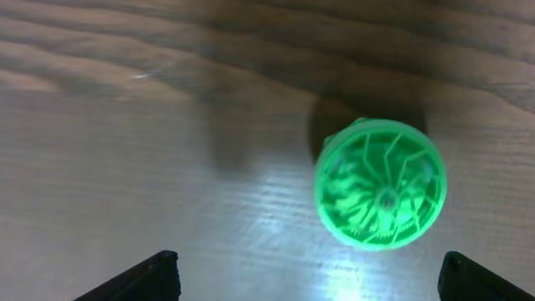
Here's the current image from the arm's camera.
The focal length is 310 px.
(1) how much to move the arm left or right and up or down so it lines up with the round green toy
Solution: 3 cm to the right and 2 cm up.
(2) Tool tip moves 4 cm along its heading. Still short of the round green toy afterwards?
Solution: no
